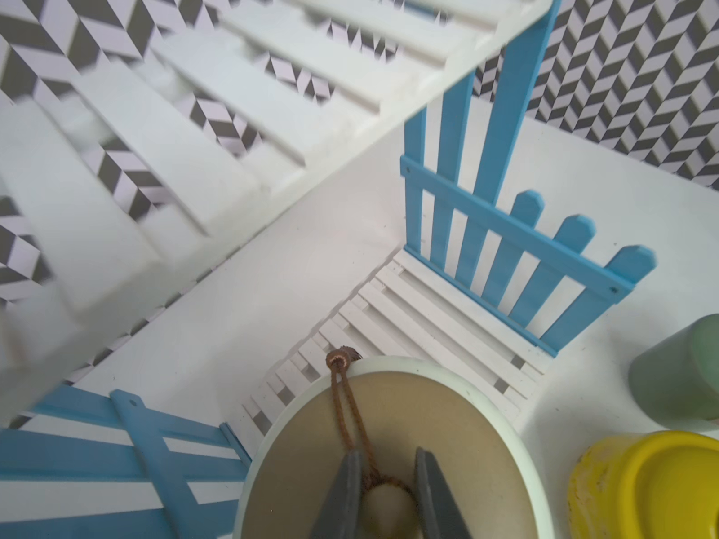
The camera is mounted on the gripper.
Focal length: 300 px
<question>How far away does pixel x=90, y=456 sit from the point where this was shot? Tell me briefly.</question>
<answer>147 mm.</answer>
<question>Of pixel x=711, y=259 and the pale knob at x=384, y=511, which one is farther from the camera? Answer in a sentence.</question>
<answer>My answer is pixel x=711, y=259.</answer>
<question>Now determine: pixel x=314, y=40 or pixel x=672, y=321, which is farther from the camera? Answer in a sentence.</question>
<answer>Pixel x=672, y=321 is the more distant one.</answer>
<question>Camera distance of pixel x=580, y=511? Tell me briefly.</question>
<answer>223 mm.</answer>
<question>How far is pixel x=671, y=150 from me, looking through this camera? Answer in a sentence.</question>
<answer>It's roughly 474 mm from the lens.</answer>
<question>How far into the scene is pixel x=414, y=214, counting from the camera? Tell me briefly.</question>
<answer>Looks like 346 mm.</answer>
